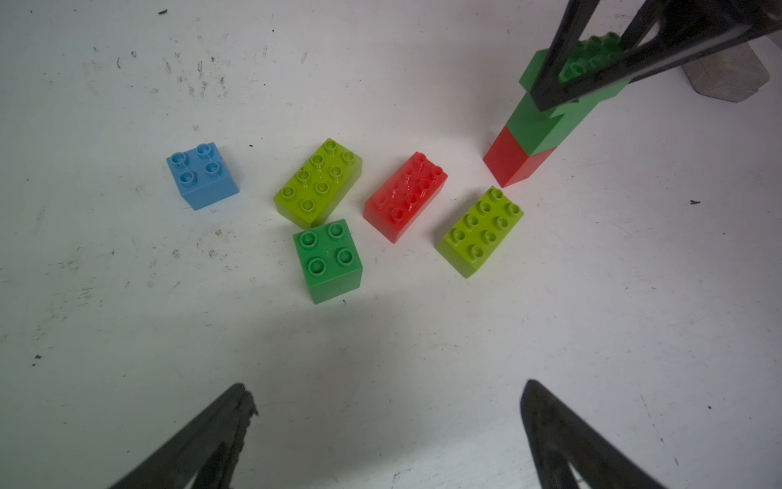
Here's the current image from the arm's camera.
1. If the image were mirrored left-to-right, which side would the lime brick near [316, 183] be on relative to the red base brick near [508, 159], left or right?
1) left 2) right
2
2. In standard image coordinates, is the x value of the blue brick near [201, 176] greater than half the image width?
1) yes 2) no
2
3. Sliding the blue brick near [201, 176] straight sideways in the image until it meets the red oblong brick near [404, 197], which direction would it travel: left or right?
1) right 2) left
1
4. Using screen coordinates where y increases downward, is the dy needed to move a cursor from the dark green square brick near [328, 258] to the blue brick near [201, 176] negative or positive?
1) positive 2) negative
2
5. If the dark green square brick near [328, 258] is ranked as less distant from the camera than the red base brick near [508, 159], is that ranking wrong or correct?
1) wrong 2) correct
2
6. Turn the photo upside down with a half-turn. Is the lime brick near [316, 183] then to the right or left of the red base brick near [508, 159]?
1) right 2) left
1
